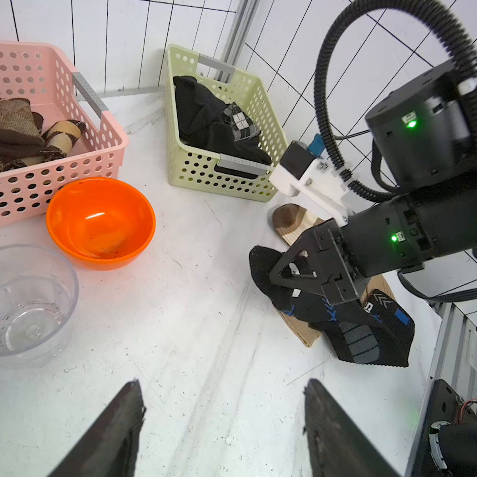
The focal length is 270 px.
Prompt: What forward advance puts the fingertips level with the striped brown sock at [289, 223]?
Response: Something like 374 millimeters.

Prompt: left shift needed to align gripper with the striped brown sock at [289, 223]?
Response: No.

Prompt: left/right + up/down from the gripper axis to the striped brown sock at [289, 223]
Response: Shift 135 millimeters to the right and 103 millimeters down.

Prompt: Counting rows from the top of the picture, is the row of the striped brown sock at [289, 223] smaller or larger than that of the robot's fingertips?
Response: The row number is smaller for the striped brown sock at [289, 223].

